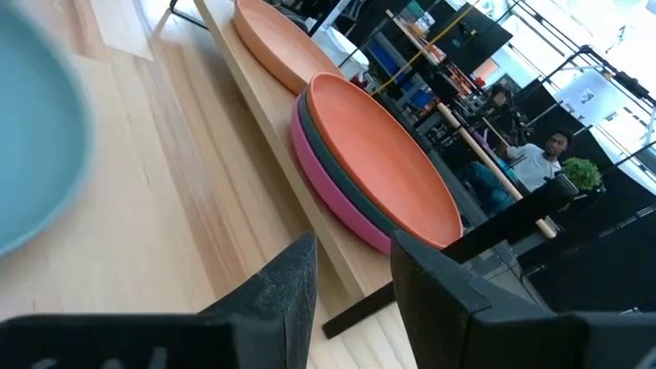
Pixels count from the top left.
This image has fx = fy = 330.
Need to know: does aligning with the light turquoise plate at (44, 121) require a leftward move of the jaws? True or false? True.
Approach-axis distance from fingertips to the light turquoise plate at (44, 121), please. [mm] 96 mm more.
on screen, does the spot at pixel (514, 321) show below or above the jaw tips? The spot at pixel (514, 321) appears below the jaw tips in the camera image.
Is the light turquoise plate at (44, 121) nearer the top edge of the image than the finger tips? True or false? True.
